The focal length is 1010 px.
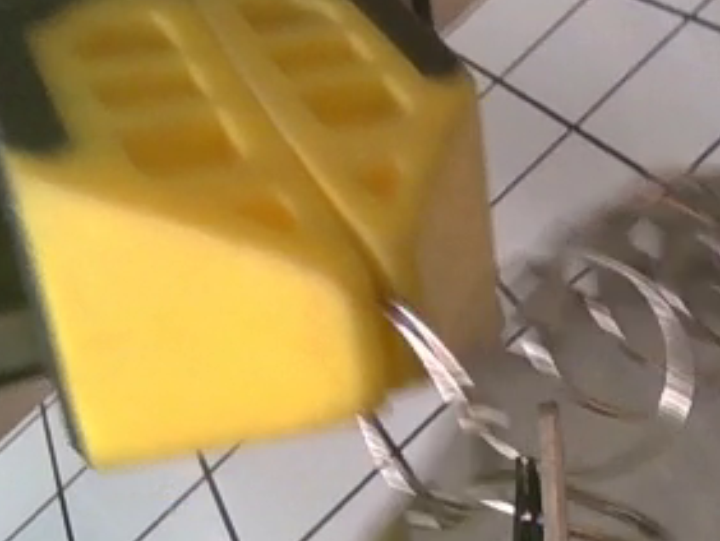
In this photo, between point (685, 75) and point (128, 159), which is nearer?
point (128, 159)

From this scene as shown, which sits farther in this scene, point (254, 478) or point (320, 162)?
point (254, 478)

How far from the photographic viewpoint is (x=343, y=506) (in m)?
0.528

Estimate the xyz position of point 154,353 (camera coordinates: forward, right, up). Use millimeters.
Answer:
(100, -19, -8)

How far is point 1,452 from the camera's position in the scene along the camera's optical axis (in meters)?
0.786

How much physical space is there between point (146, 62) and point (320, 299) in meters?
0.041

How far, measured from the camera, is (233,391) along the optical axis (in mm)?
98

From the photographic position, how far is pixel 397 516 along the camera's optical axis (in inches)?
19.74

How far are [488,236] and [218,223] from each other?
0.035m

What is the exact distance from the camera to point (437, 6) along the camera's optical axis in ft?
2.701

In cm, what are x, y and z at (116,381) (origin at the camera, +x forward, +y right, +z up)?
(10.3, -2.3, -1.1)

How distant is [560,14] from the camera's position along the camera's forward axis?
689mm

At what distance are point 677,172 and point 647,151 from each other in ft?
0.099

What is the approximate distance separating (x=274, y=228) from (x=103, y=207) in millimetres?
15

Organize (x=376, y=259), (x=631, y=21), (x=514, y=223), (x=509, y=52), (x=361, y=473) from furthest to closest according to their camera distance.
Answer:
(x=509, y=52), (x=631, y=21), (x=514, y=223), (x=361, y=473), (x=376, y=259)

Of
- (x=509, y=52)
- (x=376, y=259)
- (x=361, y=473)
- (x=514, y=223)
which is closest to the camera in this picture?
(x=376, y=259)

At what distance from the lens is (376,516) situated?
0.510m

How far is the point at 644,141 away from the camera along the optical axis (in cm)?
55.4

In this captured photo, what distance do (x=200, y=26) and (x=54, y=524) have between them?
622 millimetres

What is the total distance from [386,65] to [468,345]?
35 mm

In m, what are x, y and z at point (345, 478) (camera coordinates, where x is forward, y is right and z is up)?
(0.540, -0.006, -0.110)

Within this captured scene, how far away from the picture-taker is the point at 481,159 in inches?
4.55

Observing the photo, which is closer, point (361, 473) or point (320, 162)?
point (320, 162)
